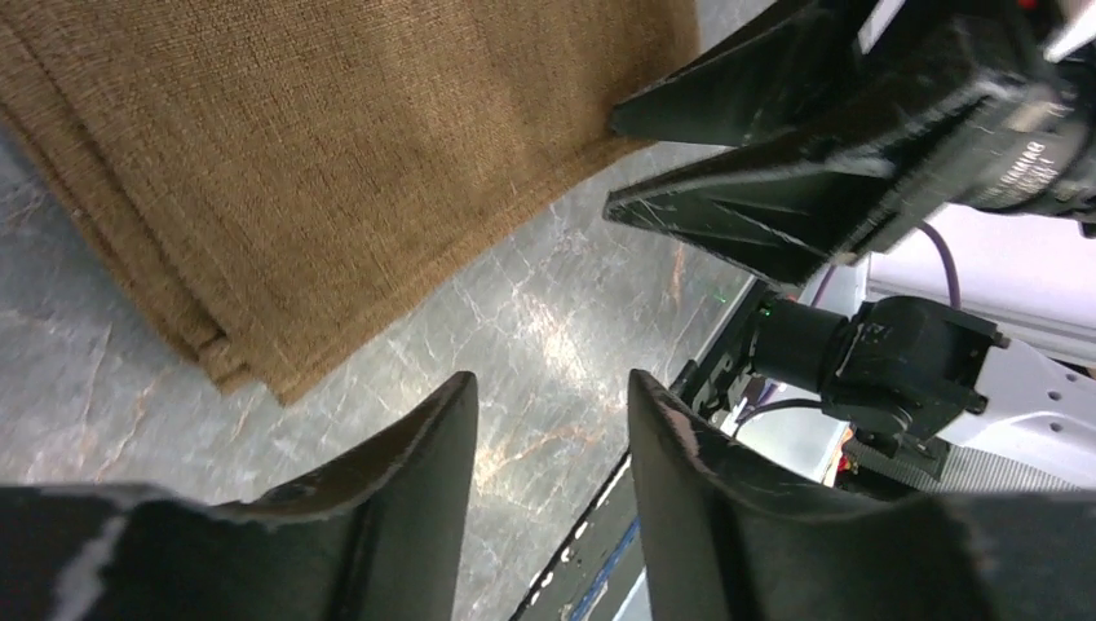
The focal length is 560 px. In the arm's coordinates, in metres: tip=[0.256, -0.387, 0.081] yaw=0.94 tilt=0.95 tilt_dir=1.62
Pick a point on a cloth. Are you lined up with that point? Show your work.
Cloth: at (295, 149)
Spot straight below the gripper: (398, 317)
Offset right in the image ≈ -0.029 m
Offset up in the image ≈ 0.059 m
Image right, in the arm's axes = (cos(yaw), sin(yaw)) = (cos(0.94), sin(0.94)) = (0.590, 0.808)
Image up, in the arm's axes = (-sin(yaw), cos(yaw)) = (-0.808, 0.590)
Move = offset right · image right + offset up · image up = -0.029 · (0.590, 0.808) + 0.059 · (-0.808, 0.590) = (-0.065, 0.011) m
Target = tip + move = (0.256, -0.387) + (-0.065, 0.011) = (0.191, -0.376) m
Distance to move = √((-0.065)² + 0.011²) = 0.066 m
Lined up (within 0.02 m)? 0.066 ≥ 0.02, so no
